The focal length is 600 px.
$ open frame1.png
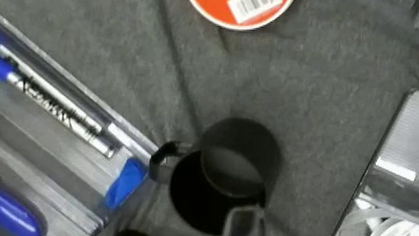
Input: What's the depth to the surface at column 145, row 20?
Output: 56.9 centimetres
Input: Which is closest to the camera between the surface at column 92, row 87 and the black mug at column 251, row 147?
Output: the black mug at column 251, row 147
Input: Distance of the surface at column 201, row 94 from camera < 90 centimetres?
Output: yes
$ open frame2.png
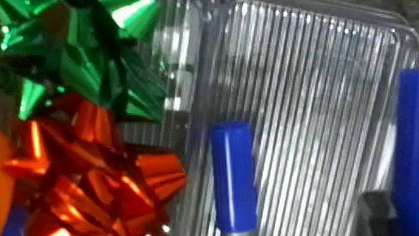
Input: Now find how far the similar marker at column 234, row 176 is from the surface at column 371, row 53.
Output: 7.4 centimetres
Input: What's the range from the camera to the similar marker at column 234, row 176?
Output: 24.1 centimetres
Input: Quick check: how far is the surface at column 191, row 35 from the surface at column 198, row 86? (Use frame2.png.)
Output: 2.0 centimetres
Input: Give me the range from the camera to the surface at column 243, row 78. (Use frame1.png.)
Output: 56.5 centimetres
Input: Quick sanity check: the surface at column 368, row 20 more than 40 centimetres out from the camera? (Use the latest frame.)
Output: no
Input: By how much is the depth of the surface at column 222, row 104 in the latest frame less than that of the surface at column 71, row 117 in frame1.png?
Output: 35.2 centimetres
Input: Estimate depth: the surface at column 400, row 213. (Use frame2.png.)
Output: 15.7 centimetres
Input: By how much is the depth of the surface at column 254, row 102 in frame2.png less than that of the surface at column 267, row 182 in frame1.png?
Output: 24.6 centimetres
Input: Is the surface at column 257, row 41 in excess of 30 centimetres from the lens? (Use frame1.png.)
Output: yes
